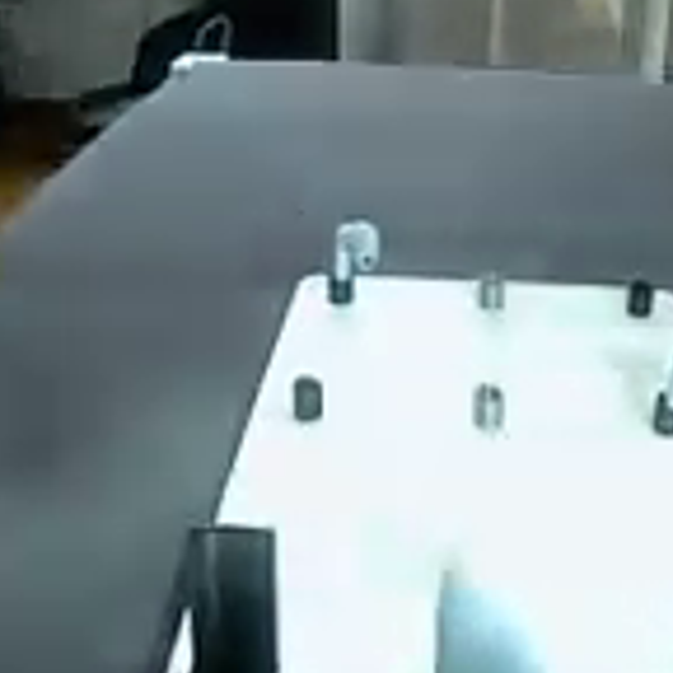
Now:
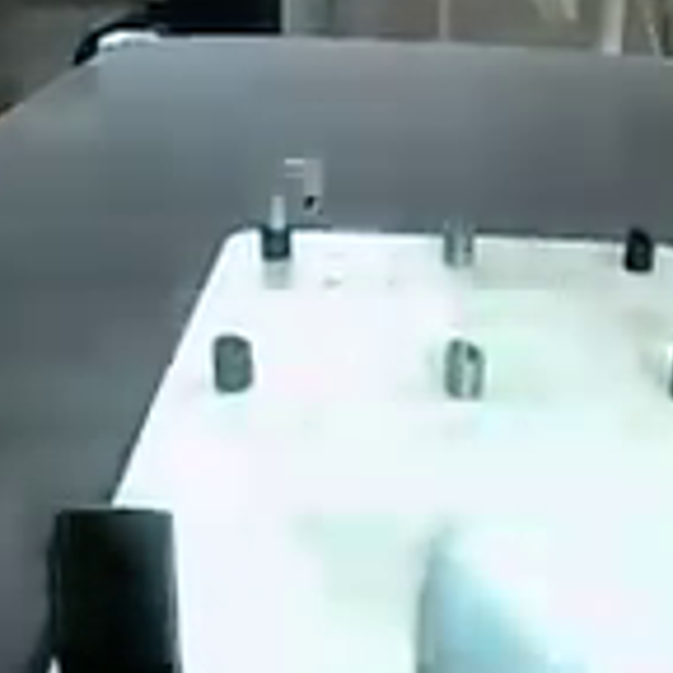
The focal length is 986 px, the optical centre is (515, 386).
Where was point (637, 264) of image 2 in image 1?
[639, 309]
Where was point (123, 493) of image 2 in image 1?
[227, 509]
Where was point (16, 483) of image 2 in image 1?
[126, 496]
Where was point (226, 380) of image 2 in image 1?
[304, 413]
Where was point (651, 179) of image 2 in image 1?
out of view
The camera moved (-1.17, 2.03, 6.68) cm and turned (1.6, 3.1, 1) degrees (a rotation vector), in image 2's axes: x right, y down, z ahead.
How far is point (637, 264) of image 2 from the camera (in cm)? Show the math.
Same point in image 1: (639, 309)
Lens distortion: small
With the camera's turn undone = (639, 309) rotated by (-1.6, -3.1, -1) degrees = (584, 335)
Disparity in y = 335 - 264 = 71 px
Pixels from centre = 335 - 386 = -51 px
Depth = (focal length * move down - pixels from centre * move ahead) / disparity = (986 * 2.03 - (-51) * 6.68) / 71 = (2001.58 - (-340.68)) / 71 = 2342.26 / 71 = 33.0 cm
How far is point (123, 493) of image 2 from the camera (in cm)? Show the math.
Same point in image 1: (227, 509)
Lens distortion: too large to triangulate
Estimated depth: about 20.7 cm
